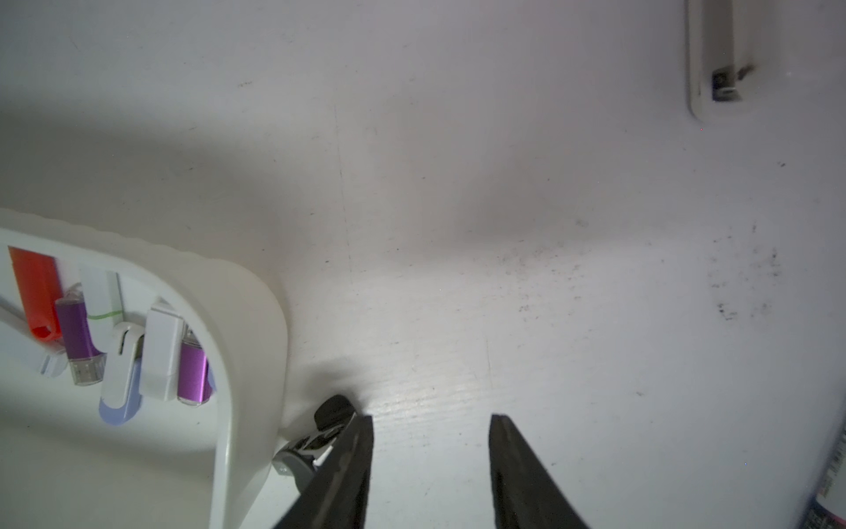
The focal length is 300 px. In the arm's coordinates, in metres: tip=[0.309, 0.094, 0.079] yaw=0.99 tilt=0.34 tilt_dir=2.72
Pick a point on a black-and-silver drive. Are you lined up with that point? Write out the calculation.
Black-and-silver drive: at (320, 435)
Going straight down, the gripper lands at: (430, 343)
Gap right in the image: about -0.061 m
Gap up in the image: about -0.048 m
Image right, in the arm's axes = (cos(yaw), sin(yaw)) = (cos(0.99), sin(0.99)) = (0.549, 0.836)
Image up, in the arm's axes = (-sin(yaw), cos(yaw)) = (-0.836, 0.549)
Move = gap right * image right + gap up * image up = -0.061 * (0.549, 0.836) + (-0.048) * (-0.836, 0.549) = (0.007, -0.077) m
Goal = tip + move = (0.309, 0.094) + (0.007, -0.077) = (0.316, 0.017) m
Length of the move = sqrt(0.007^2 + (-0.077)^2) = 0.077 m
Lined up (within 0.02 m)? 0.077 >= 0.02, so no
